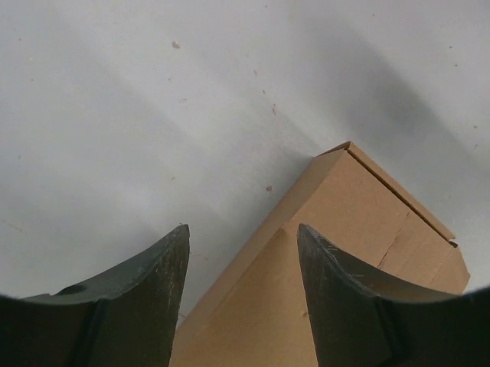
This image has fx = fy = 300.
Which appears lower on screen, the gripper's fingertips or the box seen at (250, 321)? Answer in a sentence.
The box seen at (250, 321) is lower in the image.

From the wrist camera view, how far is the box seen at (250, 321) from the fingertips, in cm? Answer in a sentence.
The box is located 5.4 centimeters from the end effector's fingertips.

